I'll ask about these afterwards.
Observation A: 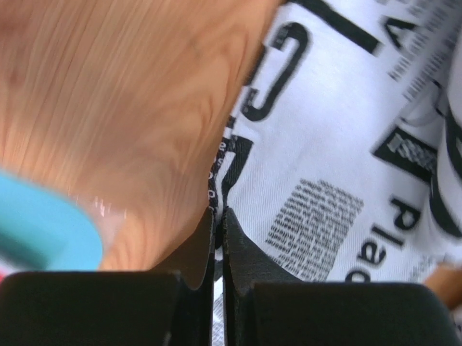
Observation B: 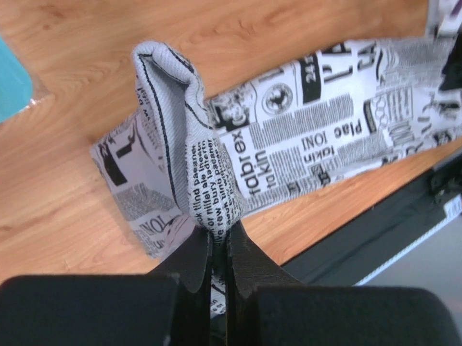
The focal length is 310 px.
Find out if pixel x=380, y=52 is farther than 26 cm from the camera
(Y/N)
Y
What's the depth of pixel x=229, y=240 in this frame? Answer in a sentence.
The image puts pixel x=229, y=240 at a depth of 10.2 cm.
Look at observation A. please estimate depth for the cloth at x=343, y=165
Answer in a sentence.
From the lens, the cloth at x=343, y=165 is about 14.9 cm away.
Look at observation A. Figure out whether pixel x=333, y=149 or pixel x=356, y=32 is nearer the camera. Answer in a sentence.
Out of pixel x=356, y=32 and pixel x=333, y=149, closest to the camera is pixel x=356, y=32.
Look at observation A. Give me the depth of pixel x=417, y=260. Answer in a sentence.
The scene depth at pixel x=417, y=260 is 17.0 cm.
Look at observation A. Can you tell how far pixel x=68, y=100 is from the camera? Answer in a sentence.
Pixel x=68, y=100 has a depth from the camera of 13.3 cm.
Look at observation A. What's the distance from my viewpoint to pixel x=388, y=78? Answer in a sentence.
The range from the camera to pixel x=388, y=78 is 13.3 cm.
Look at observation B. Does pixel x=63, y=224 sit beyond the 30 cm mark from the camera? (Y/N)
Y
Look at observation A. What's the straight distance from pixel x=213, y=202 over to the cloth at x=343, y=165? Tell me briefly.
Straight-line distance, pixel x=213, y=202 to the cloth at x=343, y=165: 6.5 cm.
